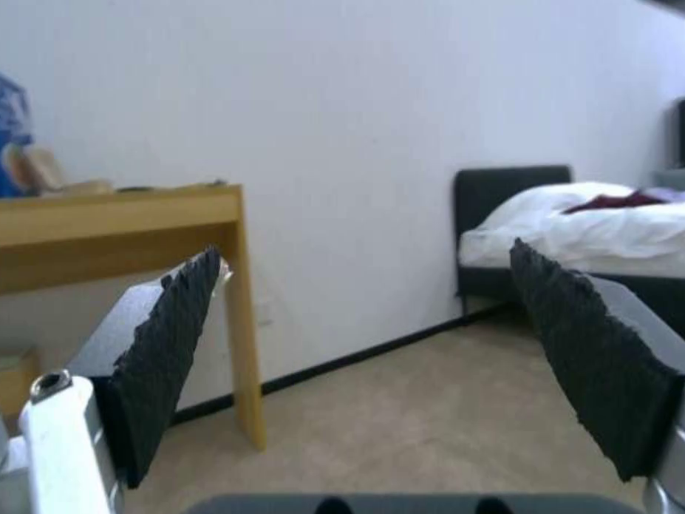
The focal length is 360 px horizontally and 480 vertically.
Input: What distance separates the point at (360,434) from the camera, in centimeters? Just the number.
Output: 141.5
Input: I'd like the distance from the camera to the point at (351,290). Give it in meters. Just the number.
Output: 2.113
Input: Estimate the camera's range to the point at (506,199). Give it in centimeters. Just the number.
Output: 269.9
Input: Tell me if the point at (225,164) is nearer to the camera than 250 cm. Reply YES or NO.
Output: YES
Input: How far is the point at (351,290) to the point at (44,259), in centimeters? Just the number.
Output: 141.2
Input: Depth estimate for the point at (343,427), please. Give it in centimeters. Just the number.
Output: 147.4
